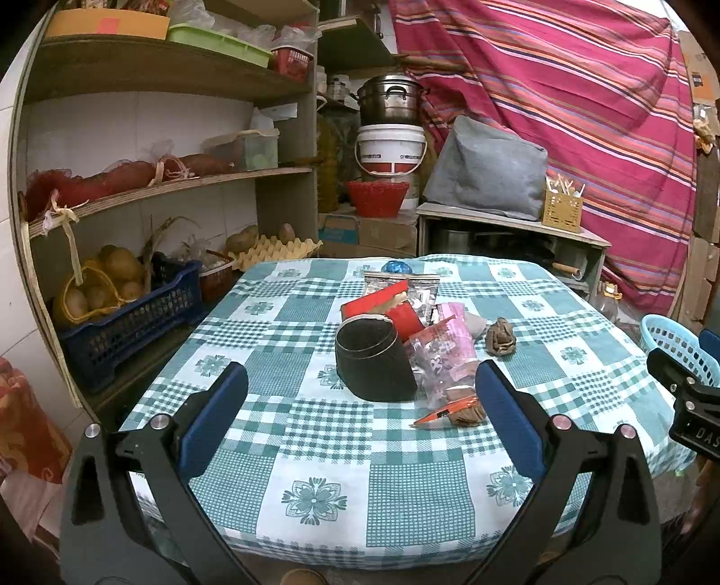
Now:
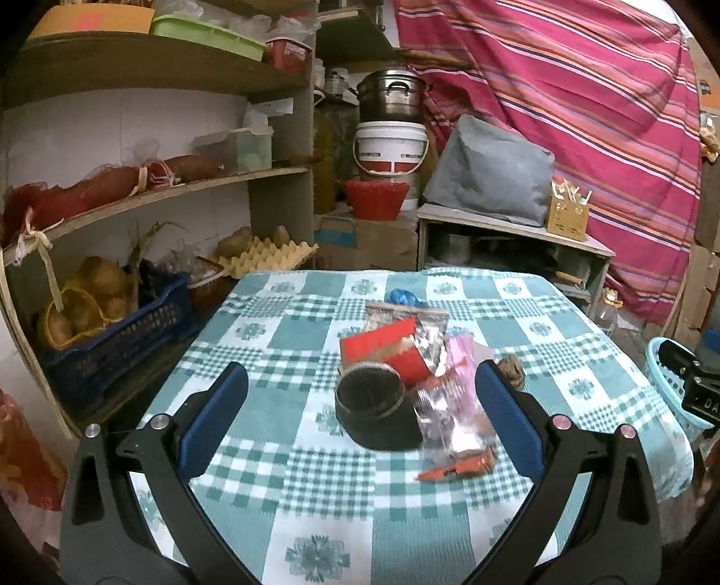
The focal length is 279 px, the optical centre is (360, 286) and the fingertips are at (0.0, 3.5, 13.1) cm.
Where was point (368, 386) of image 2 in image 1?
[363, 332]
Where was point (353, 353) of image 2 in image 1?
[352, 315]
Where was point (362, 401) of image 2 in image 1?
[358, 343]
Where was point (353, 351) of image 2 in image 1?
[353, 312]
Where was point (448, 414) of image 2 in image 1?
[440, 364]
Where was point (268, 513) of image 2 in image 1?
[269, 457]
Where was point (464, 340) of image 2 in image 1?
[455, 306]
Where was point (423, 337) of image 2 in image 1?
[416, 298]
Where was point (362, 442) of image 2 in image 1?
[360, 392]
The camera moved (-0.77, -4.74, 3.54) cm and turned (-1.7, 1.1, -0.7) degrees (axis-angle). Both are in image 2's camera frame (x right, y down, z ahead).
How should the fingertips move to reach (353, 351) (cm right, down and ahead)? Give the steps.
Match in image 1: (353, 312)
Lens distortion: small
Corrected for the turn = (353, 312) rotated by (1.7, -1.1, 0.7) degrees = (347, 304)
Parallax in y = 304 - 351 = -47 px
Pixels from centre = 304 - 286 = 18 px
Depth = (focal length * move down - pixels from centre * move ahead) / parallax = (279 * (-4.74) - 18 * 3.54) / (-47) = (-1322.46 - 63.72) / (-47) = -1386.18 / (-47) = 29.5 cm
Right of the camera = (x - centre x) * depth / focal length = (353 - 360) * 29.5 / 279 = -0.7 cm
Down from the camera = (y - centre y) * depth / focal length = (351 - 286) * 29.5 / 279 = 6.9 cm
Offset = (right, down, depth) - fingertips = (-0.7, 6.9, 29.5) - (0.0, 3.5, 13.1) = (-0.7, 3.4, 16.4) cm
Is that point where the fingertips would close? no
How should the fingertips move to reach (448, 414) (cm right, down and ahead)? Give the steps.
Match in image 1: (440, 364)
Lens distortion: too large to triangulate
Depth by eye ~ 21.4 cm
Right of the camera ~ 7.6 cm
Down from the camera ~ 11.1 cm
Offset = (right, down, depth) - fingertips = (7.6, 11.1, 21.4) - (0.0, 3.5, 13.1) = (7.6, 7.6, 8.3) cm
Is that point where the fingertips would close? no
